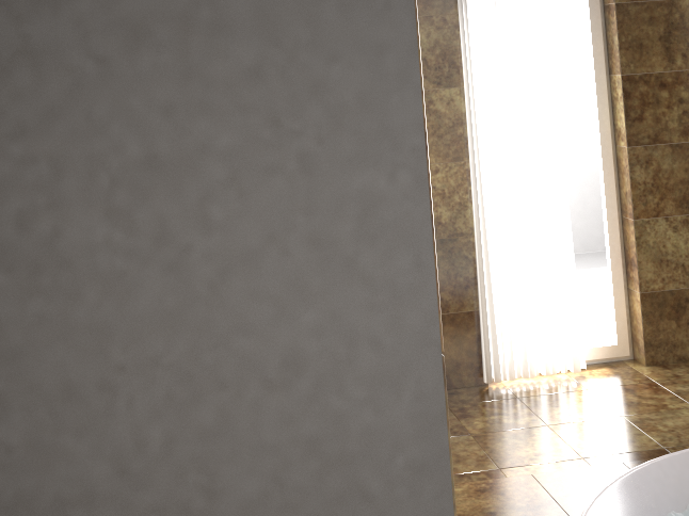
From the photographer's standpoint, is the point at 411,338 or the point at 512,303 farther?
the point at 512,303

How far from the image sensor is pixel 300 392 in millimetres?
544

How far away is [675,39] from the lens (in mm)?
4606

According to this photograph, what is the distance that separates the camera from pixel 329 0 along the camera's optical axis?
1.65ft

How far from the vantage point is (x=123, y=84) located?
49cm

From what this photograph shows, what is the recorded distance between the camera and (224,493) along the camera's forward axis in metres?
0.55

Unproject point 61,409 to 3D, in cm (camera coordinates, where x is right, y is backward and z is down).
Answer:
(-15, -52, 8)

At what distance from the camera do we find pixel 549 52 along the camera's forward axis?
4.46 meters

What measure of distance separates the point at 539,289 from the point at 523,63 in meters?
1.08

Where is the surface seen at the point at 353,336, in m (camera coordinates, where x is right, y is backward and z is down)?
(0.00, -0.54, 0.04)

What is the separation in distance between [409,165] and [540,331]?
4.28 metres

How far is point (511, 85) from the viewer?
14.7 feet

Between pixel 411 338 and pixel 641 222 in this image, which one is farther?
pixel 641 222

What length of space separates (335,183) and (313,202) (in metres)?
0.02

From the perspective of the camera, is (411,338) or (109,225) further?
(411,338)

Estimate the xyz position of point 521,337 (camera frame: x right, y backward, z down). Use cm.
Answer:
(83, -468, 35)

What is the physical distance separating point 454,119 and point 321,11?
4.04 m

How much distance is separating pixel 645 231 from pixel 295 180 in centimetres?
450

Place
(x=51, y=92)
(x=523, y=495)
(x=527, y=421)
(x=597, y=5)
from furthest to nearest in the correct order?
(x=597, y=5) > (x=527, y=421) > (x=523, y=495) > (x=51, y=92)

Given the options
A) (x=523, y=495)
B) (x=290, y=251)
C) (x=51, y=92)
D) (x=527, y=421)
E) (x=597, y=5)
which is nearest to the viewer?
(x=51, y=92)

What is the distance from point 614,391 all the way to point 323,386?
4.25 metres

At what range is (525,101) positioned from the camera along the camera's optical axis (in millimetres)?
4483

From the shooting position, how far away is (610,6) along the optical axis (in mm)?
4563
